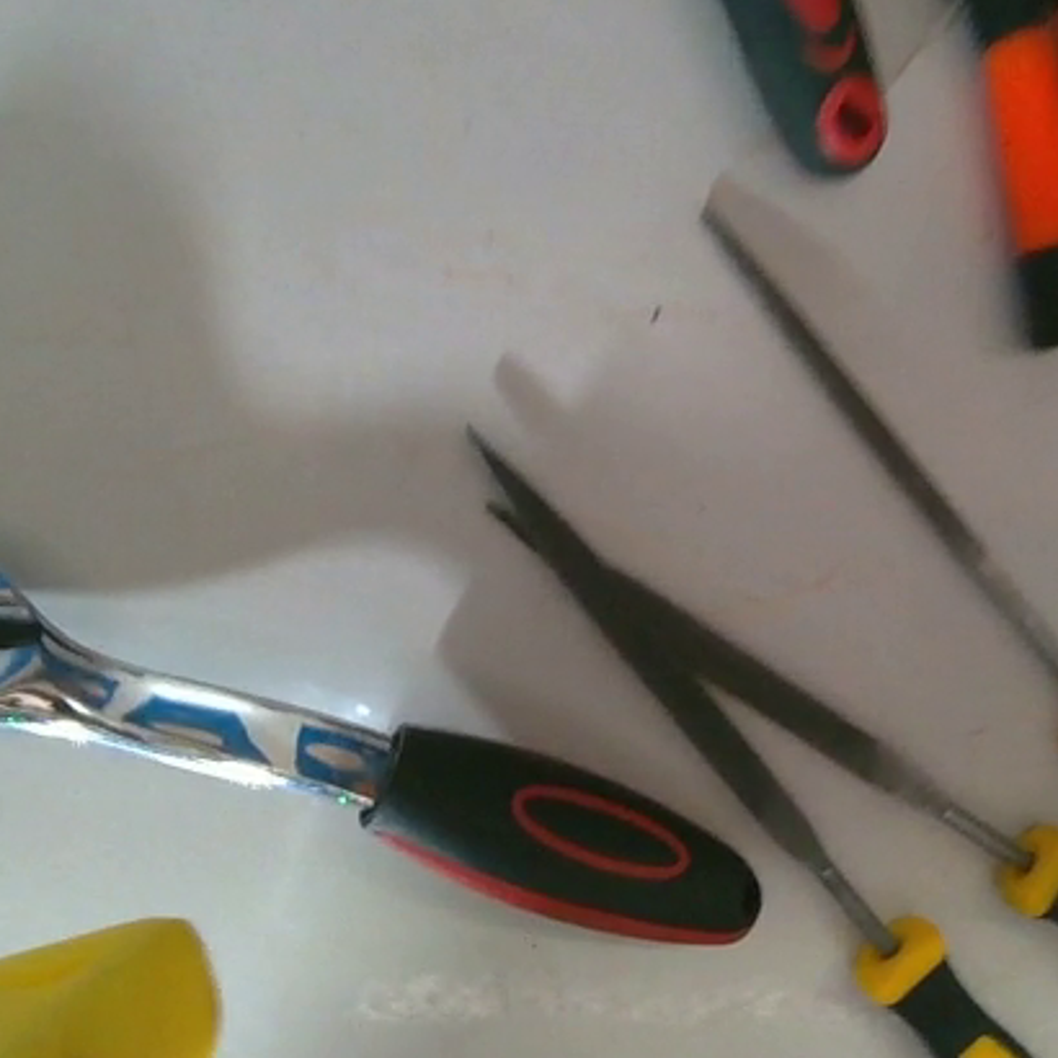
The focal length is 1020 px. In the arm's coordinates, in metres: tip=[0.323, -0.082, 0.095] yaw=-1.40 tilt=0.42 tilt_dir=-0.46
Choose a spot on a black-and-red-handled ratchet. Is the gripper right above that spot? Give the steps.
Black-and-red-handled ratchet: pixel (571, 839)
Spot straight below the gripper: (580, 777)
Error right in the picture ≈ -0.002 m
Error up in the picture ≈ -0.008 m
Picture right, in the arm's axes = (cos(yaw), sin(yaw)) = (cos(-1.40), sin(-1.40)) = (0.170, -0.985)
Picture up, in the arm's axes = (-sin(yaw), cos(yaw)) = (0.985, 0.170)
Move = error right × picture right + error up × picture up = -0.002 × (0.170, -0.985) + (-0.008) × (0.985, 0.170) = (-0.008, 0.001) m
Goal = tip + move = (0.323, -0.082) + (-0.008, 0.001) = (0.315, -0.081) m
Length of the move = √((-0.008)² + 0.001²) = 0.008 m
Lined up (within 0.02 m)? 0.008 < 0.02, so yes
